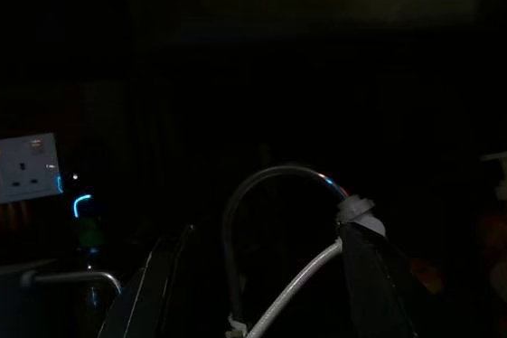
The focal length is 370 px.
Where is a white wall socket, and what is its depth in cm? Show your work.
Location: (23, 164)
Edges: (19, 137), (28, 198)
Size in pixels = sqrt((28 - 19)^2 + (198 - 137)^2) = 62 px
Real size: about 7.9 cm
Depth = focal length * real size / size in pixels = 370 * 7.9 / 62 = 47.1 cm
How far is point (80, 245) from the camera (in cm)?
42.1
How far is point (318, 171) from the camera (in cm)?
41.2
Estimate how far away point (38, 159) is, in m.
0.47
